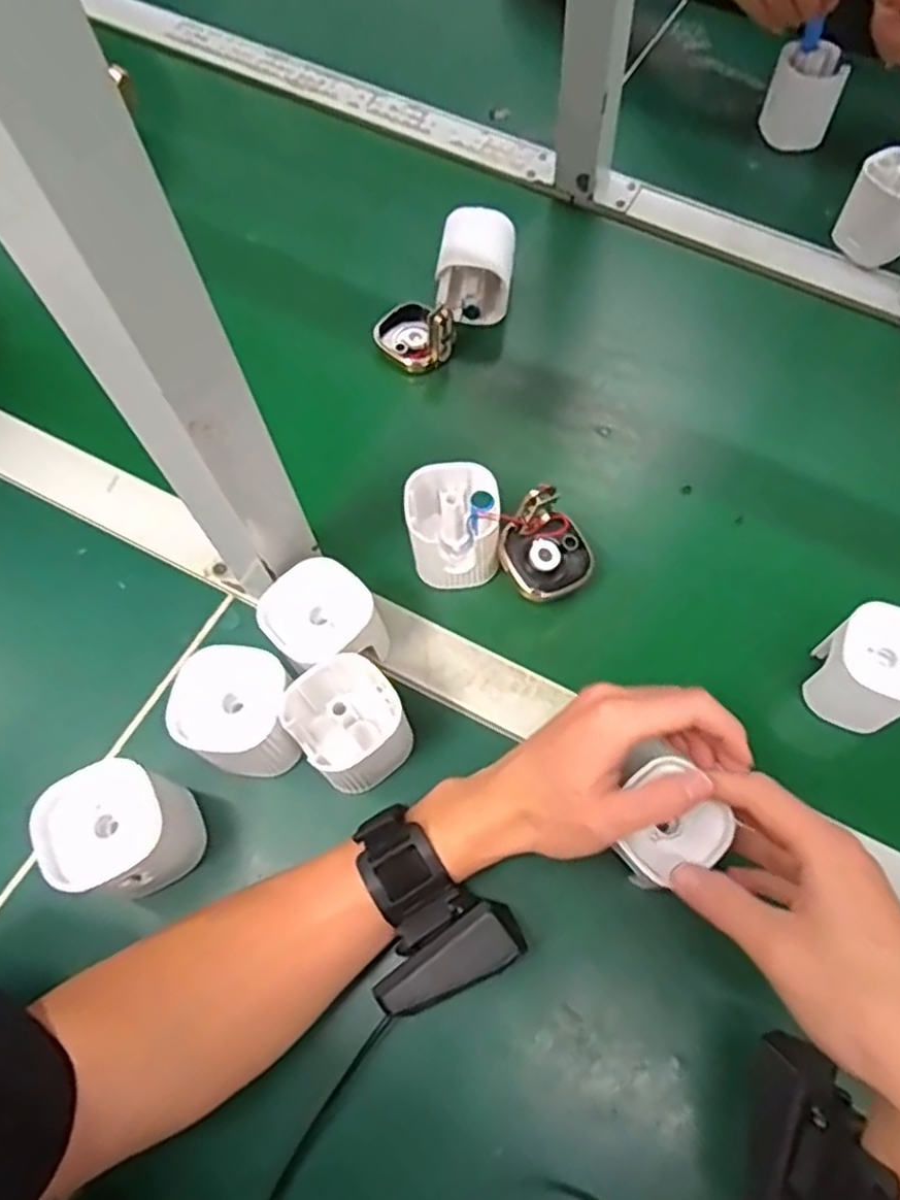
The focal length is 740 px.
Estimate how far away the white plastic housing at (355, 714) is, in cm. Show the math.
Edge pixels: (311, 667), (387, 777)
True span ≈ 7.3 cm
Apparent span = √((387 − 311)² + (777 − 667)²) = 134 px
Depth = focal length × true span / apparent span = 740 × 7.3 / 134 = 40.3 cm
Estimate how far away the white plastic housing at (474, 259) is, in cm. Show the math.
Edge pixels: (482, 207), (467, 325)
True span ≈ 9.0 cm
Apparent span = √((482 − 467)² + (325 − 207)²) = 119 px
Depth = focal length × true span / apparent span = 740 × 9.0 / 119 = 56.0 cm
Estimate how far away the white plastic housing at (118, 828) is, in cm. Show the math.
Edge pixels: (28, 828), (206, 828)
True span ≈ 9.0 cm
Apparent span = 206 − 28 = 178 px
Depth = focal length × true span / apparent span = 740 × 9.0 / 178 = 37.4 cm
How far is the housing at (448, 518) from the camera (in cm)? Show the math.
Edge pixels: (451, 462), (451, 590)
True span ≈ 7.9 cm
Apparent span = 590 − 462 = 128 px
Depth = focal length × true span / apparent span = 740 × 7.9 / 128 = 45.7 cm
